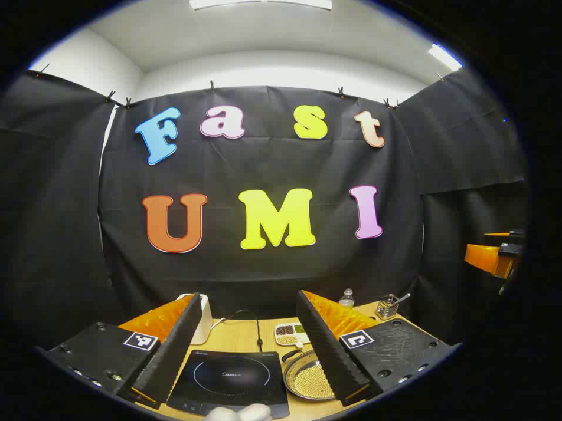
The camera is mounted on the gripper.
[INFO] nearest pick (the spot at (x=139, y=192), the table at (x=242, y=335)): The table at (x=242, y=335)
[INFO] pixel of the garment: Not in this picture
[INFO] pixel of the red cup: Not in frame
